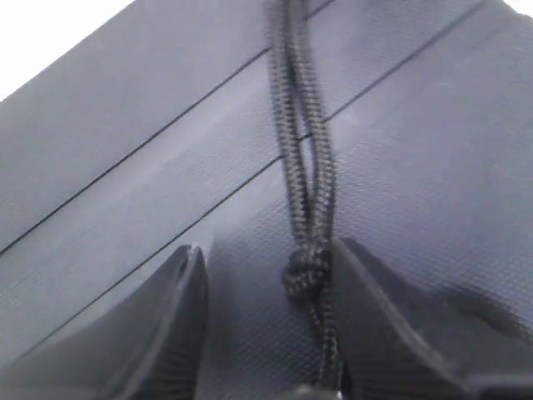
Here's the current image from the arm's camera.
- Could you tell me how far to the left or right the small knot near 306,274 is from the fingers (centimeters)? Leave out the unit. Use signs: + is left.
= -1.1
